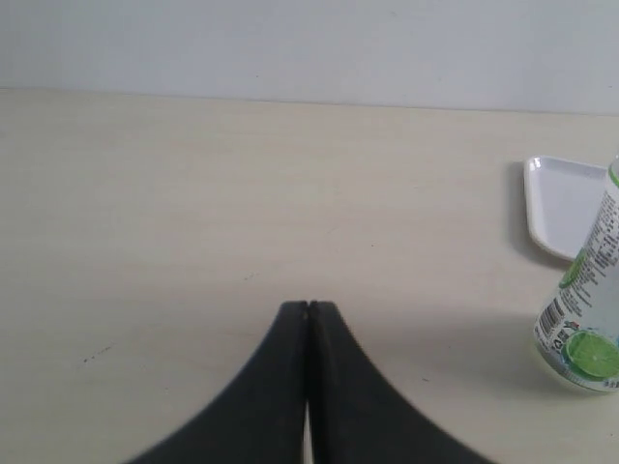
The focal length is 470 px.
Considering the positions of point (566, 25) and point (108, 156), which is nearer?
point (108, 156)

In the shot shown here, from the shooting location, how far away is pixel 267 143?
56.3 cm

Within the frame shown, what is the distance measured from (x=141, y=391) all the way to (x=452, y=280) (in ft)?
0.81

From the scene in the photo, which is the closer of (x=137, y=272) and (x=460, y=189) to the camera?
(x=137, y=272)

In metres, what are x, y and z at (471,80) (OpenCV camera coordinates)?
(0.225, -0.177, 0.656)

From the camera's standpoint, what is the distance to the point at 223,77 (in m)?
0.65

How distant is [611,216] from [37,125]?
1.903 feet

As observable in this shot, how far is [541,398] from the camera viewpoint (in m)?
0.31

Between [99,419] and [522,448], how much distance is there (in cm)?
24.6

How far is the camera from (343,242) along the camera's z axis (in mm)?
422

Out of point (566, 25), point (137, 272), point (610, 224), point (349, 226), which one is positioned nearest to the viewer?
point (610, 224)

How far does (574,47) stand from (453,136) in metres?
0.20

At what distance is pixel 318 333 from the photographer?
0.10m

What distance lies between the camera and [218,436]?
0.06m

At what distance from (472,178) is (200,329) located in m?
0.34

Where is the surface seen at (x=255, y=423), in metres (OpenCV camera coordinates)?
(-0.007, 0.030, 0.067)

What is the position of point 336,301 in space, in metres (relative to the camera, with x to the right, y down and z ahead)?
(0.022, 0.070, 0.364)

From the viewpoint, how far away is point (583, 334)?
29.0 cm

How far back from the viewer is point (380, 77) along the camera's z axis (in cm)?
65.1

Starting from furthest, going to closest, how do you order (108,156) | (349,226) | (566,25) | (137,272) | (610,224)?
(566,25), (108,156), (349,226), (137,272), (610,224)

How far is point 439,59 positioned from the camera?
2.087ft

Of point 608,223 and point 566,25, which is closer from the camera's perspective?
point 608,223

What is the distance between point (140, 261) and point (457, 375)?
25.4 cm
